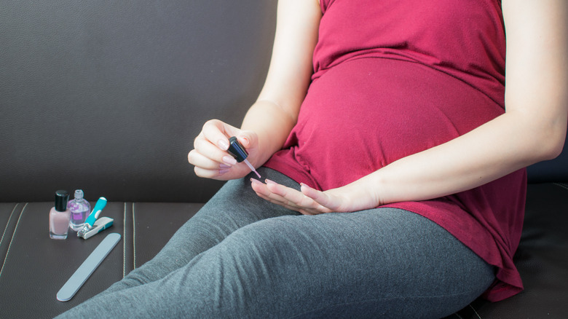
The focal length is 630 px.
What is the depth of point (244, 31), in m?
1.142
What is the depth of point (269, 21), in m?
1.154
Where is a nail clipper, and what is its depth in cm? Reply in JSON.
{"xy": [95, 223], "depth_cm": 102.0}
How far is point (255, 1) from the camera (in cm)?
113.7
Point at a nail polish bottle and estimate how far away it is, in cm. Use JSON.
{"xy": [60, 216], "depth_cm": 97.3}
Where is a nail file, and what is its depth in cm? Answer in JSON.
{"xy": [87, 267], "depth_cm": 91.7}
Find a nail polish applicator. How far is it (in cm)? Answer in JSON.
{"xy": [239, 153], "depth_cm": 81.7}
